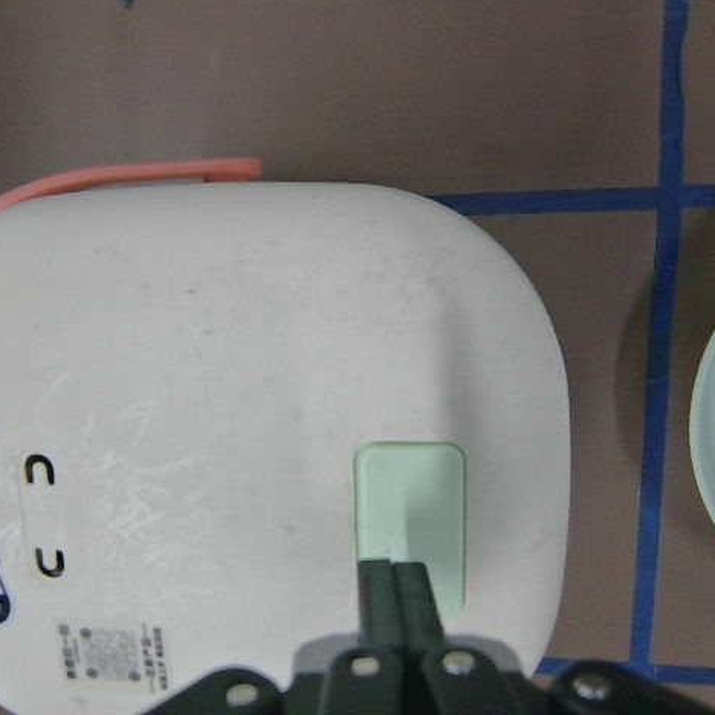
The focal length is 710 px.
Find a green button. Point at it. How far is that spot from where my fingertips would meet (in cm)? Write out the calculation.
Where the fingertips would meet: at (393, 609), depth ≈ 16.0 cm
Green button: at (408, 482), depth ≈ 16.5 cm
Forward = object depth − fingertip depth = 16.5 − 16.0 = 0.5 cm
Right of the fingertips ≈ 0.4 cm
Down from the fingertips ≈ -2.8 cm
Total distance = √(forward² + right² + down²) = √(0.5² + 0.4² + (-2.8)²) = 2.9 cm
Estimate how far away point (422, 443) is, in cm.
16.4
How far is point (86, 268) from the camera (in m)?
0.170
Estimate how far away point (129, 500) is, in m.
0.176
